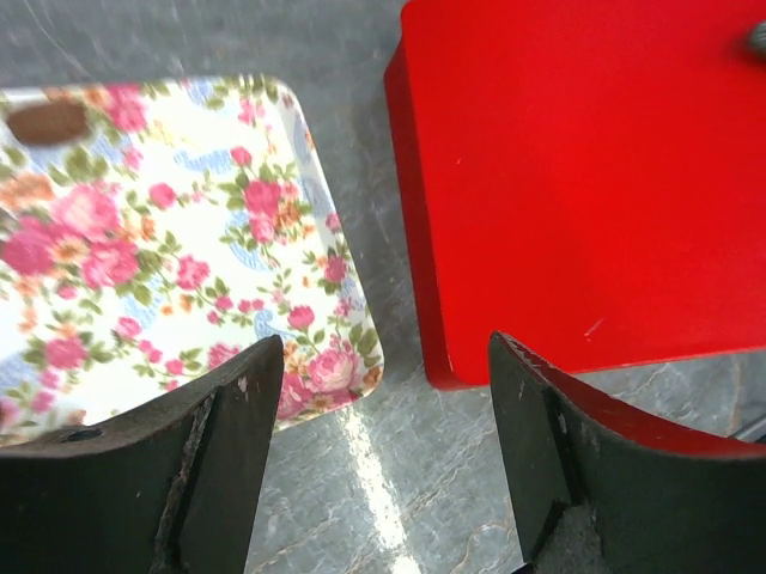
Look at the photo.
How far do I need to slide sideways to line up with the flowered tray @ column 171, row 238? Use a full sentence. Taken left-right from the claw, the flowered tray is located 12.2 centimetres to the left.
The tan oval chocolate within 40 centimetres of the fingers' ends? Yes.
How far into the scene is the flowered tray, counting from the camera? Use a full sentence. Along the camera's viewing axis, the flowered tray is 26.6 centimetres out.
